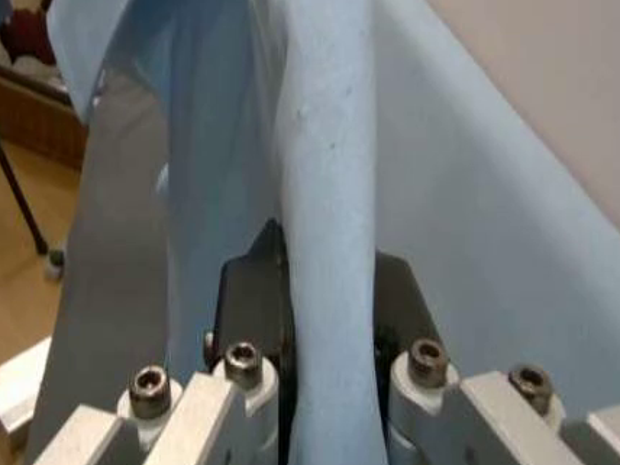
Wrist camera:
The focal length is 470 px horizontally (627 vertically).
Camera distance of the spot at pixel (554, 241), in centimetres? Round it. The depth is 67 cm.
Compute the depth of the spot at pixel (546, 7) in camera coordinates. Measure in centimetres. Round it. Somewhere near 77 cm.
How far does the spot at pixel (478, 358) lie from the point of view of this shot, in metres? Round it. About 0.72 m from the camera.
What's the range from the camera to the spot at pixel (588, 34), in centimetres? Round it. 70 cm, roughly.
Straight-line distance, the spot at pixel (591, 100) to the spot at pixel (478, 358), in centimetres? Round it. Straight line: 31 cm.
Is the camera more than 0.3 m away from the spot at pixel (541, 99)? Yep
